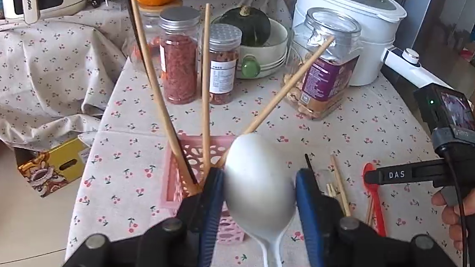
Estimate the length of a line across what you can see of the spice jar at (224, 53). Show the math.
Physical size ≈ 12.8 cm
Endpoints: (221, 104), (226, 24)
Apparent size = √((226 - 221)² + (104 - 24)²) = 80 px
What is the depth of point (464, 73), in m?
1.701
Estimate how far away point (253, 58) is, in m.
0.409
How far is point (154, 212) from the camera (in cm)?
26.5
